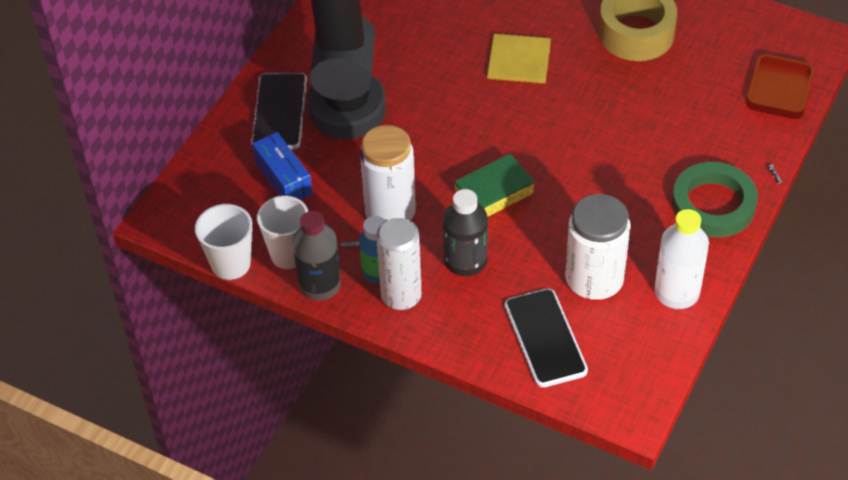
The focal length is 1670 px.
**Would you say the phone at [545, 338] sits under 90 centimetres away from the camera?**
No

**Which sits closer to the camera, pixel [625, 41] or the can at [399, 263], in this frame?**
The can at [399, 263]

**Give me the depth of the bottle at [681, 261].**
Roughly 209 centimetres

**What's the z-distance of pixel [500, 195] from the camera?**
Roughly 226 centimetres

**Checking: how far is pixel [412, 291] from my camera right now?**
Roughly 215 centimetres

